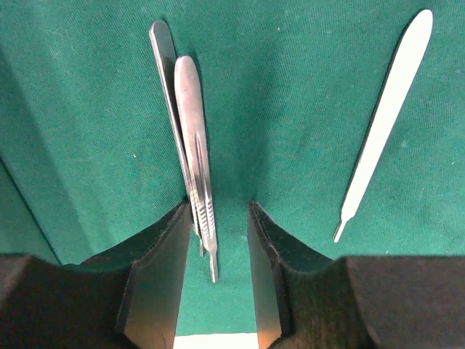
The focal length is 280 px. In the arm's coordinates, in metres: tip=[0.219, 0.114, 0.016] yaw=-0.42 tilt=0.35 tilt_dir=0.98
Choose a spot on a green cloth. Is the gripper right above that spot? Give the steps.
Green cloth: pixel (293, 69)
Going straight down, the gripper lands at: (218, 207)
Offset right in the image ~ 0.032 m
Offset up in the image ~ 0.070 m
Image right, in the arm's axes = (cos(yaw), sin(yaw)) = (cos(-0.42), sin(-0.42)) = (0.913, -0.408)
Image up, in the arm's axes = (-sin(yaw), cos(yaw)) = (0.408, 0.913)
Move = offset right * image right + offset up * image up = 0.032 * (0.913, -0.408) + 0.070 * (0.408, 0.913) = (0.058, 0.051) m
New position = tip + move = (0.219, 0.114) + (0.058, 0.051) = (0.277, 0.165) m
Distance to move = sqrt(0.058**2 + 0.051**2) = 0.077 m
Lined up (within 0.02 m)? 0.077 >= 0.02, so no
